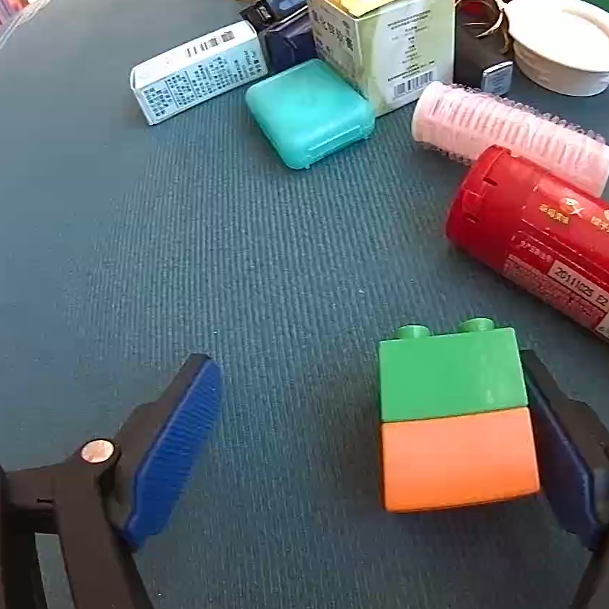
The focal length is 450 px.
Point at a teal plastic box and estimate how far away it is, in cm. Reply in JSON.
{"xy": [306, 109], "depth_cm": 16.7}
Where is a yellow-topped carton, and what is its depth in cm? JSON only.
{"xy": [383, 17], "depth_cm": 14.4}
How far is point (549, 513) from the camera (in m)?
0.094
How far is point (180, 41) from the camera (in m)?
0.248
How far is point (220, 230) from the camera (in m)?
0.160
